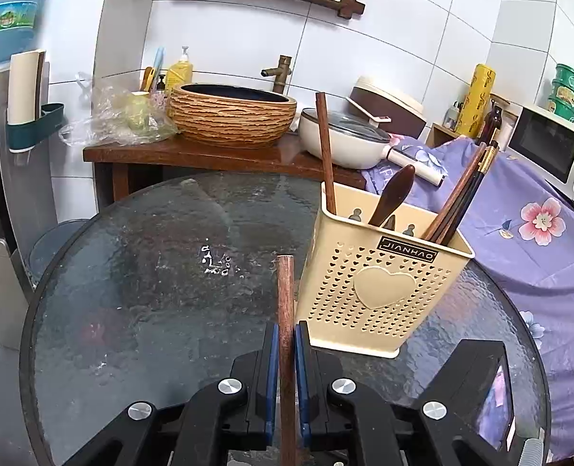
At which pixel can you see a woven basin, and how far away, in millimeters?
(232, 113), 686 millimeters

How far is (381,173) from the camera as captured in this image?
84.0 centimetres

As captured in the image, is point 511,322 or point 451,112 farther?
point 451,112

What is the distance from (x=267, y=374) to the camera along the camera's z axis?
0.280 feet

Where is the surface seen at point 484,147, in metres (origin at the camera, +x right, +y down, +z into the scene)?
(0.214, -0.098, 0.258)

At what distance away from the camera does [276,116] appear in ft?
2.465

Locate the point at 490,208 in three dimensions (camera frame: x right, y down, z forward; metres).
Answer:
(0.650, -0.090, 0.775)

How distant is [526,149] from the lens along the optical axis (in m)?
0.782

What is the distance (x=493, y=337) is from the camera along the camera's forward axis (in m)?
0.360

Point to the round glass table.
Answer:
[146,277]

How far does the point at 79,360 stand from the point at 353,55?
1250mm

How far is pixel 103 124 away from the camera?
64.0cm

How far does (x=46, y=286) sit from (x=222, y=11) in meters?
1.070

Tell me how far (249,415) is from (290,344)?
48 mm

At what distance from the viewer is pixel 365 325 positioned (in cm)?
27.7

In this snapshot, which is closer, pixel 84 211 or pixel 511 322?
pixel 511 322

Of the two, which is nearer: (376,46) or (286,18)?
(286,18)

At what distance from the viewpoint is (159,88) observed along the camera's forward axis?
887 mm

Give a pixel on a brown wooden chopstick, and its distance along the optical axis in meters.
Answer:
(285, 296), 0.134 meters

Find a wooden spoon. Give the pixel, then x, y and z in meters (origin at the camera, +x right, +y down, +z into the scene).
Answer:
(394, 194), at (0.068, -0.025, 0.177)

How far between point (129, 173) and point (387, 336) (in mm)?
746

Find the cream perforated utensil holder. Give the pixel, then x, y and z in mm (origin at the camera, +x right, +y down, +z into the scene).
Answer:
(385, 287), at (86, 47, 244)

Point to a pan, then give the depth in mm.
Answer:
(346, 137), 746 mm
